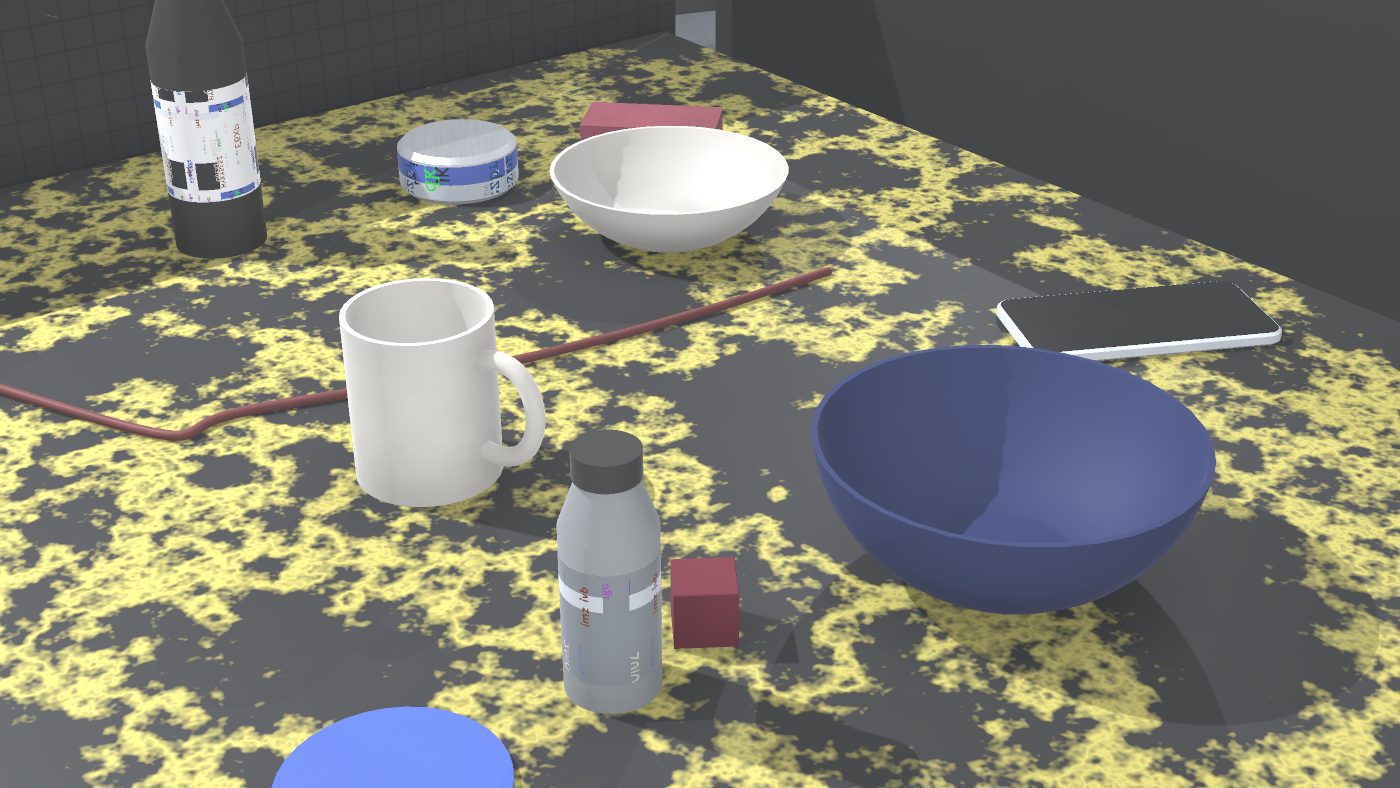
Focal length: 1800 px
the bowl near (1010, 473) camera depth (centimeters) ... 91.8
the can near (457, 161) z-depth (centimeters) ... 124.8
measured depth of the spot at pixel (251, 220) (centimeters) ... 118.8
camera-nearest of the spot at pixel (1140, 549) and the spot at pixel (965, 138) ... spot at pixel (1140, 549)
